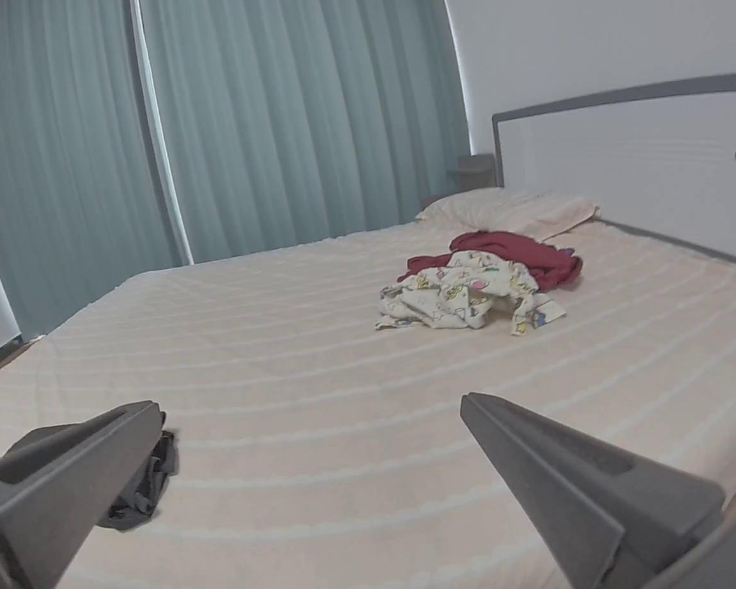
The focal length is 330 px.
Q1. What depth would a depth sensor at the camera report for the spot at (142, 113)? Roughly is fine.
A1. 54 inches from the camera.

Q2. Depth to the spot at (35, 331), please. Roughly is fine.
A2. It's roughly 66 inches from the lens.

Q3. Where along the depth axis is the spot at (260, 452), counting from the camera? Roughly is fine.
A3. It's 17 inches away.

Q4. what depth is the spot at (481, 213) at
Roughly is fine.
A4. It's about 47 inches away.

